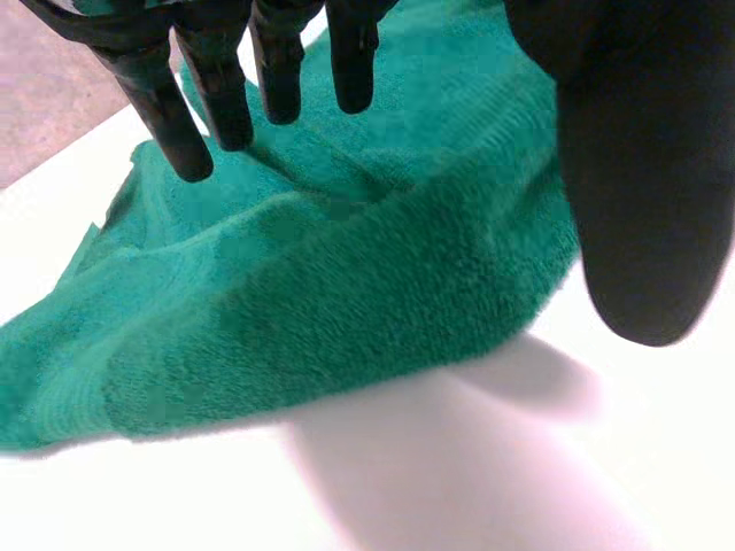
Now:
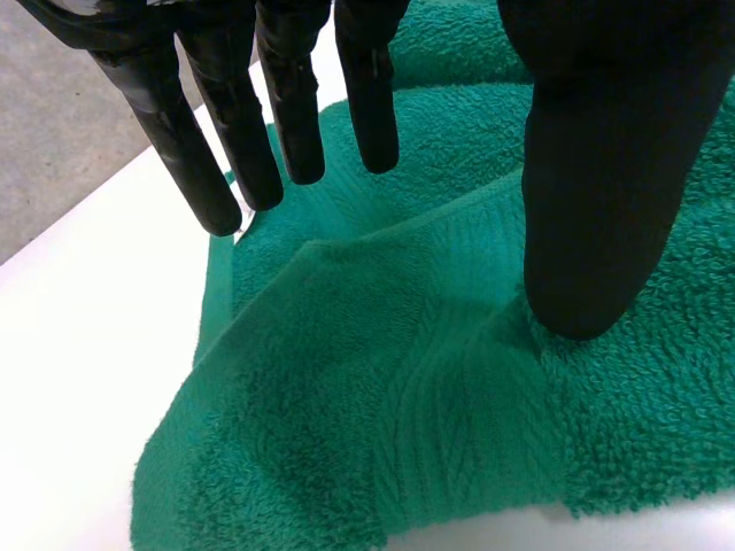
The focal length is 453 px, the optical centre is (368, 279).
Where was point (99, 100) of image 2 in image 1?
[57, 78]
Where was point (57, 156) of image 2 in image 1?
[17, 126]
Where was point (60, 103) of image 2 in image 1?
[20, 79]
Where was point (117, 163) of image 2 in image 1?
[73, 135]
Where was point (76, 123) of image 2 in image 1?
[35, 98]
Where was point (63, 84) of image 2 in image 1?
[24, 62]
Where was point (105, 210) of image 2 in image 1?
[51, 179]
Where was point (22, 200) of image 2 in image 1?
out of view
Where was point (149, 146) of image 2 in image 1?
[104, 122]
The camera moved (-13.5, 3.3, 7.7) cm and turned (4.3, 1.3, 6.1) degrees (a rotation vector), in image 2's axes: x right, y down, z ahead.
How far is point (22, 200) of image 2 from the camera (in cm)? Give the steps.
Same point in image 1: out of view, so can't triangulate
Estimated depth ≈ 49.5 cm
